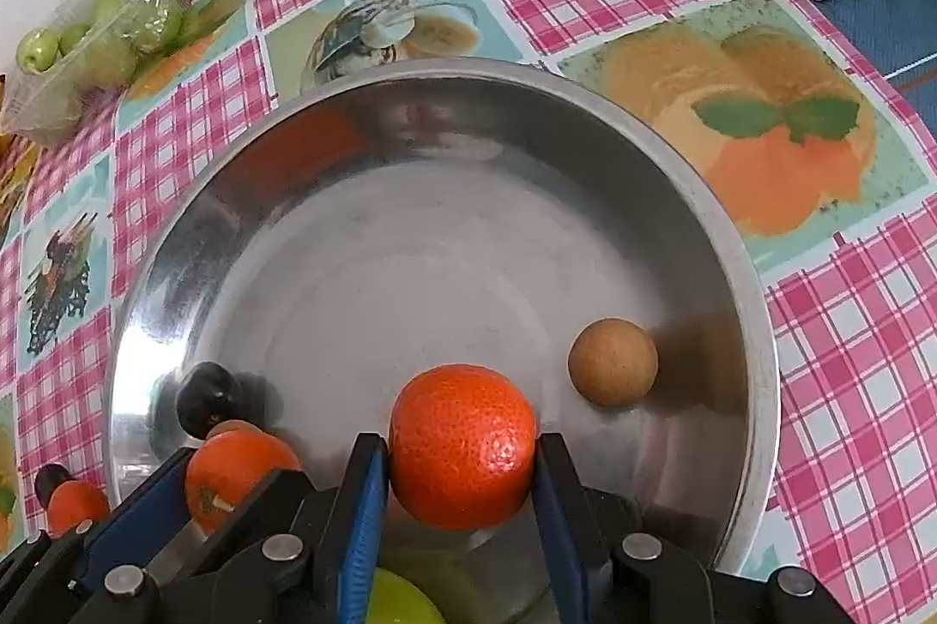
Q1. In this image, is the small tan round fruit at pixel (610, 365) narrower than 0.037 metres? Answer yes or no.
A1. Yes.

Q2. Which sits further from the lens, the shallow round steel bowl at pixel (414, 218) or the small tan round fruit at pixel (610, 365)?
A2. The shallow round steel bowl.

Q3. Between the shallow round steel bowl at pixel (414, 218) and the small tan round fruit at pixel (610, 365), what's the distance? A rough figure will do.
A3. Approximately 0.09 metres.

